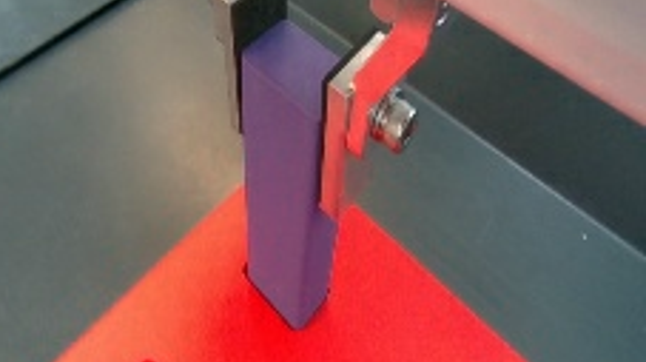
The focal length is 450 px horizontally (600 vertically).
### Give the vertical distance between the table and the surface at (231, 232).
About 50 millimetres

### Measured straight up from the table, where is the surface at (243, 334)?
About 50 millimetres

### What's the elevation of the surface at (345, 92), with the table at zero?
About 146 millimetres

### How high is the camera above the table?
About 220 millimetres

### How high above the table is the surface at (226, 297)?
About 50 millimetres

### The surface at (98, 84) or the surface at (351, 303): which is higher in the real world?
The surface at (351, 303)

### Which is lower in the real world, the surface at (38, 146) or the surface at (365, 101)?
The surface at (38, 146)

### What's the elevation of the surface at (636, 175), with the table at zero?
About 31 millimetres

